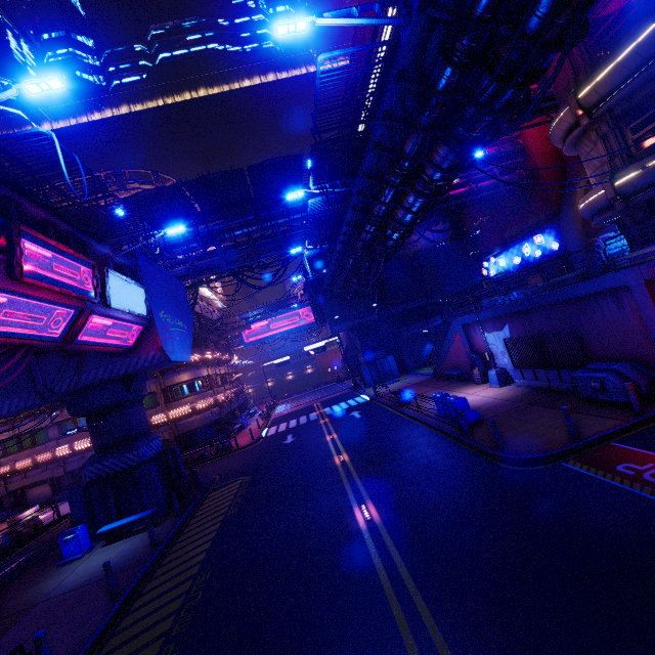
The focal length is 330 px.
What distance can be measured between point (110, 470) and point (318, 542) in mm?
12765

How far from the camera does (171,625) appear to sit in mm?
8352

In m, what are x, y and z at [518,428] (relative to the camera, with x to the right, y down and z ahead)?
(7.53, 3.98, 12.92)

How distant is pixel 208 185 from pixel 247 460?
19620 mm

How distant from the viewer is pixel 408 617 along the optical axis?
20.8 feet

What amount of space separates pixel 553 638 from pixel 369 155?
1428cm

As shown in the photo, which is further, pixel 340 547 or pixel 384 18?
pixel 340 547

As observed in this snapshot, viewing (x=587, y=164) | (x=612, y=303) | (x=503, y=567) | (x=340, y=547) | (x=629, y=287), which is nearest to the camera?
(x=503, y=567)

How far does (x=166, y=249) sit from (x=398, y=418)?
70.9ft

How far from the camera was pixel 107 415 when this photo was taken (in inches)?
682

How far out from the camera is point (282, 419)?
120 feet

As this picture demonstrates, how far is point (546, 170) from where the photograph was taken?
29062 mm

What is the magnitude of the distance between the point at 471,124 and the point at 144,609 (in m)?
17.6

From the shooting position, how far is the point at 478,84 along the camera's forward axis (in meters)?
9.27

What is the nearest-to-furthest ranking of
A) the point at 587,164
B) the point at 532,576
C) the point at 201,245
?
1. the point at 532,576
2. the point at 587,164
3. the point at 201,245

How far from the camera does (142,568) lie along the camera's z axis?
11.6 m

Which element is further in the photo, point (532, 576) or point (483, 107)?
point (483, 107)

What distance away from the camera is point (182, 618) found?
8.48 m

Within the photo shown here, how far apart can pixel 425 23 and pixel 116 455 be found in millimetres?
21225

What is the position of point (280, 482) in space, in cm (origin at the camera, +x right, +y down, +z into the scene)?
(-231, 771, 1628)

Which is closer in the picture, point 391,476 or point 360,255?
point 391,476

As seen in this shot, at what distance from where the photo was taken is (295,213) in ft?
89.7

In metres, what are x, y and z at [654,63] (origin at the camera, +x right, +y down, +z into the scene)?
(13.24, -10.67, 13.27)
